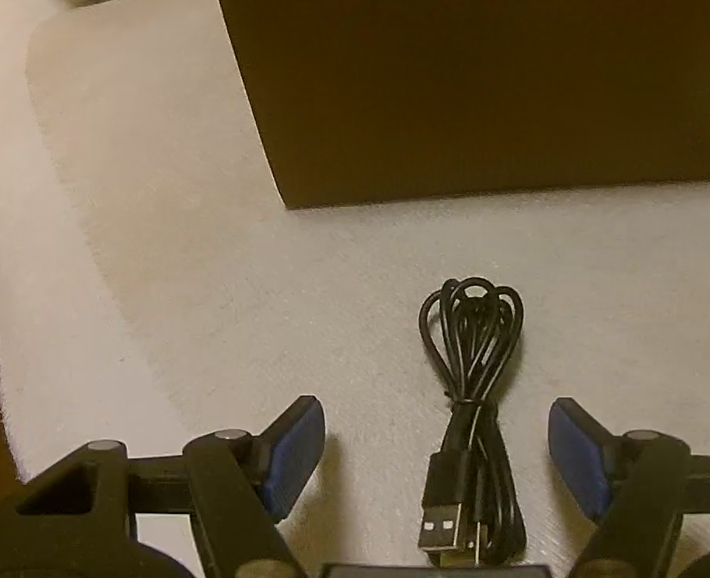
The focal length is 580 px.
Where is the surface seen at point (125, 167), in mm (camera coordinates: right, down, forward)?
(-121, -61, 282)

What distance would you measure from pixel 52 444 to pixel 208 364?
7.4cm

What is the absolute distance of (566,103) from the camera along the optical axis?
7.50 inches

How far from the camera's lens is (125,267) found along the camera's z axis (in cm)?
24.2

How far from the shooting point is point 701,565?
5.4cm

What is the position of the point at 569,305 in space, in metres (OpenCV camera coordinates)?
(0.075, 0.006, 0.196)

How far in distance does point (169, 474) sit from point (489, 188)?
17.5cm

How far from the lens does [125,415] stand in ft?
0.660

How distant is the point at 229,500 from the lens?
0.268 feet

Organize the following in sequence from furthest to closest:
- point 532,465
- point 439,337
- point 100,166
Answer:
point 100,166 > point 439,337 > point 532,465

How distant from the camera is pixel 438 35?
0.171 meters

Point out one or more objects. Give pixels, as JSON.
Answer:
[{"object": "coiled black USB cable", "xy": [473, 412]}]

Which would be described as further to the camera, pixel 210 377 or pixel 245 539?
pixel 210 377

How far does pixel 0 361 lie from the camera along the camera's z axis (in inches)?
9.17

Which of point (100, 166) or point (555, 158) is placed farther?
point (100, 166)

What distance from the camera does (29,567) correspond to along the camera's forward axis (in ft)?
0.193

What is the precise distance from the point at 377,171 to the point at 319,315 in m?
0.060

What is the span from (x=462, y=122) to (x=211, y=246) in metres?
0.114
